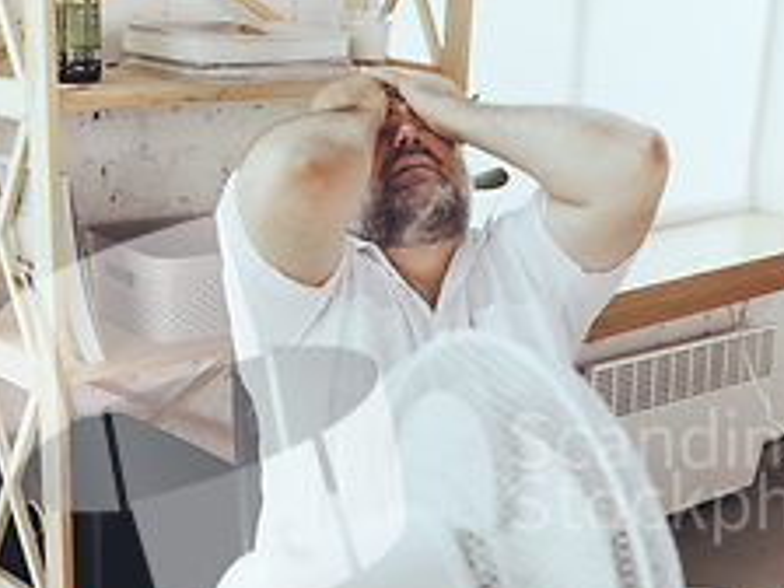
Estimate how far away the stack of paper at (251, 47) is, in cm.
217.2
